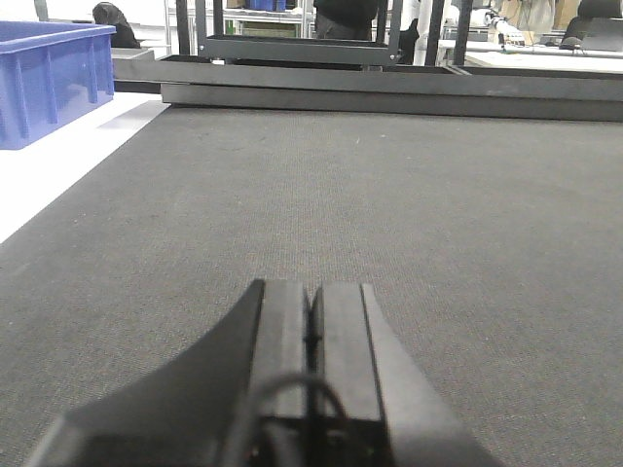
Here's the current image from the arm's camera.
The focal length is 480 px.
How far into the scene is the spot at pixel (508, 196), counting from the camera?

0.589m.

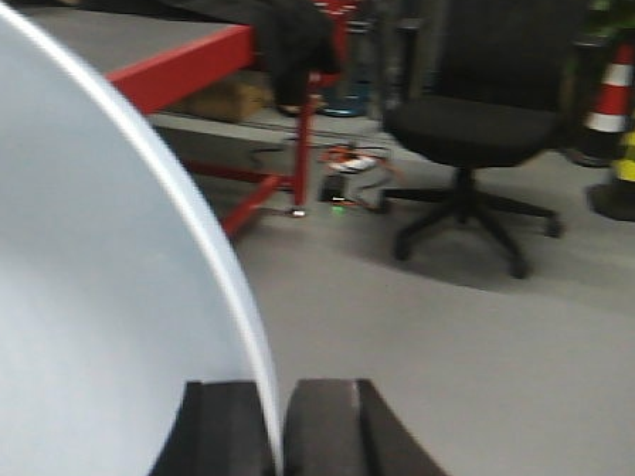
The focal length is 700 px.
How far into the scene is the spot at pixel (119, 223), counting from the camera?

0.129m.

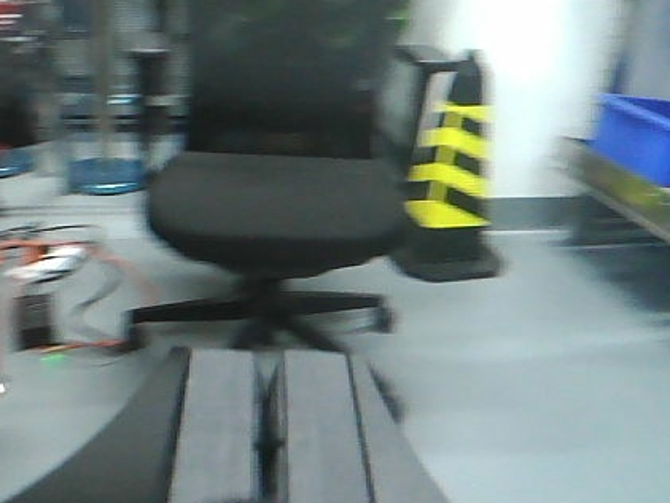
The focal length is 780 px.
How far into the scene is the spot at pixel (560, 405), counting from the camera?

1.729m.

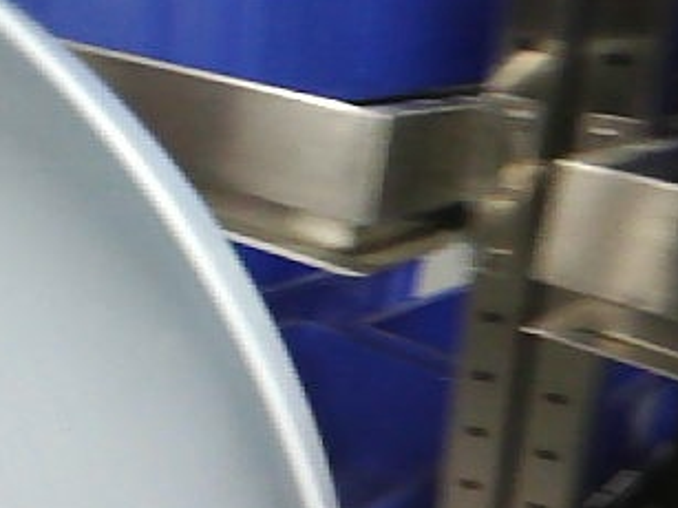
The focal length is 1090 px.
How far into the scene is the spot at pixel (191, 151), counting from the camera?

0.683m.

